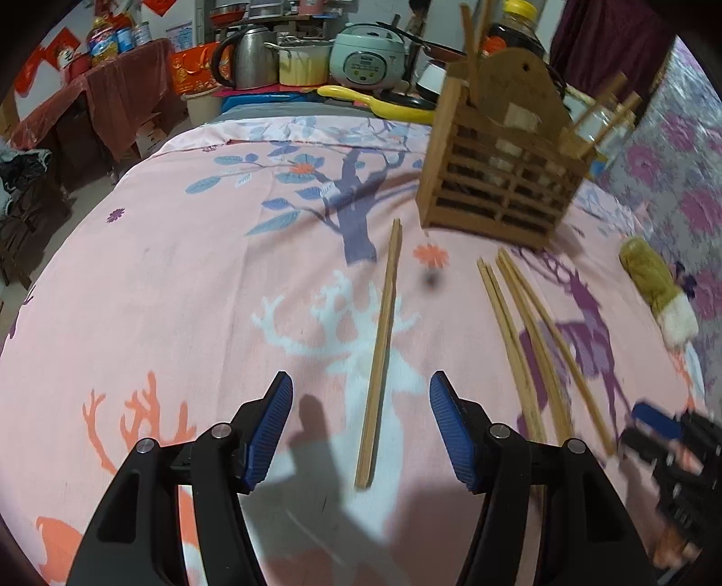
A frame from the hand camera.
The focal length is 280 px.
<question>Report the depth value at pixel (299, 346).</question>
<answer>Close to 15.2 cm.</answer>
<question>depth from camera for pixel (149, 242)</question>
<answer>18.4 cm from the camera.</answer>
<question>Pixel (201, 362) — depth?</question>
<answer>13.6 cm or so.</answer>
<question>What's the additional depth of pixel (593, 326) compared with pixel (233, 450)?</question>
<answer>Roughly 13.1 cm farther from the camera.</answer>
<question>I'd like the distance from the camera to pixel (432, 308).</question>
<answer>Close to 18.3 cm.</answer>
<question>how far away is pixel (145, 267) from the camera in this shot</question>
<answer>Maybe 16.8 cm.</answer>
